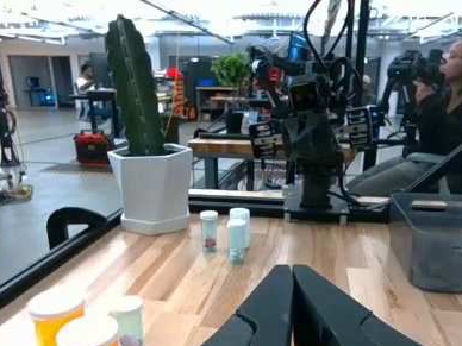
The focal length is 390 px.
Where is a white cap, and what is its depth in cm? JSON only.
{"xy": [86, 337], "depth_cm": 29.7}
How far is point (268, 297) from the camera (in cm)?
8.2
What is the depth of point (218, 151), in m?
1.82
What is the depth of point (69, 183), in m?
4.37
